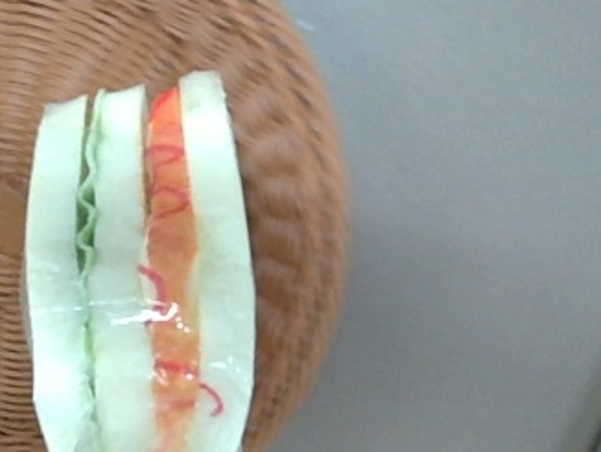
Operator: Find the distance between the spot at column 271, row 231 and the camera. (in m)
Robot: Around 0.311m.
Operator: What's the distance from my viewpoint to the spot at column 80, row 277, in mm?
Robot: 148mm from the camera.
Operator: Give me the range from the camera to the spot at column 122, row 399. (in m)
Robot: 0.137m, roughly.
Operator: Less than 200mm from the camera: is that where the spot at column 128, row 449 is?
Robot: yes
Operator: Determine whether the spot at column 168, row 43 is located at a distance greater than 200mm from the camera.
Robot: yes
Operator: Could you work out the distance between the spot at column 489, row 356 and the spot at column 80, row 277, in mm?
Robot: Estimated: 268mm.
